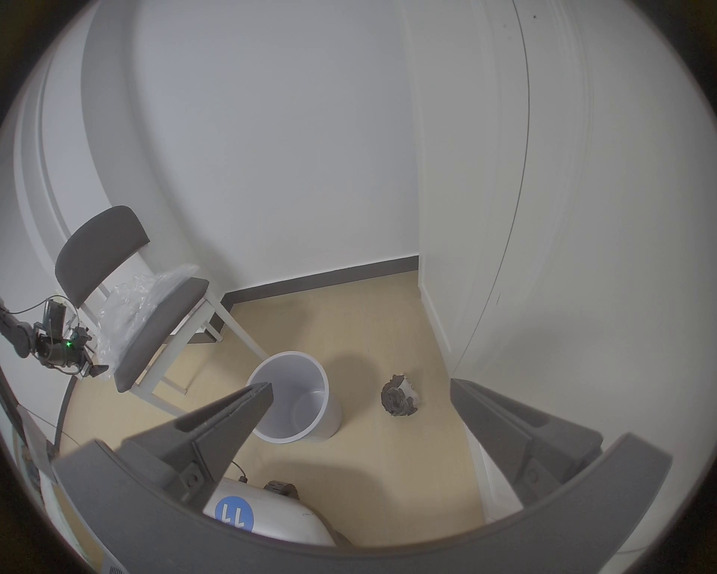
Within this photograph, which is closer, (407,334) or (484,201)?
(484,201)

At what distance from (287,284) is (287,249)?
0.214m

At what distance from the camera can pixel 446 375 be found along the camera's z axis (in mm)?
582

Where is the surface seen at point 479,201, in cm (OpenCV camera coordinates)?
(18.6, -13.2, 25.4)

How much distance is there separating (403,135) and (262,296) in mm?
1036

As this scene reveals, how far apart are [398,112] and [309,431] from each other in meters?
0.949

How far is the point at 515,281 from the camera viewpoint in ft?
0.693

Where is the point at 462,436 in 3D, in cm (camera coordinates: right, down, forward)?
(30.0, 43.3, 43.3)

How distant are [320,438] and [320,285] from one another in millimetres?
715

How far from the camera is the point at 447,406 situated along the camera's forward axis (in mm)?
509

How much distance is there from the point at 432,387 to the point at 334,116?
38.02 inches

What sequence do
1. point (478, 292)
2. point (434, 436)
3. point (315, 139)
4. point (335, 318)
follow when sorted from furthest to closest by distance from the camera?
point (335, 318)
point (315, 139)
point (434, 436)
point (478, 292)

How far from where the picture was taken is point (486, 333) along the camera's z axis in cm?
30.0

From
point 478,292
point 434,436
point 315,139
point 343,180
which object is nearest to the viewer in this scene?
point 478,292

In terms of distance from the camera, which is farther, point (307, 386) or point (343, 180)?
point (343, 180)

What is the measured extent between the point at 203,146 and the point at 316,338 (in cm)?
91.8

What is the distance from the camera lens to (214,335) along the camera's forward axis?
32.65 inches

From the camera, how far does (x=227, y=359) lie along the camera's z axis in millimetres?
771

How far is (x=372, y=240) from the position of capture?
2.836 feet

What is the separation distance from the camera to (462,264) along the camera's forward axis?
0.359 metres

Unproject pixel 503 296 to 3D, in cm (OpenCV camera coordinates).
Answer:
(21.1, 1.4, 24.2)

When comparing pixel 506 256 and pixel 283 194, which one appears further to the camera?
pixel 283 194

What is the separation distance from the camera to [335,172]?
658 millimetres
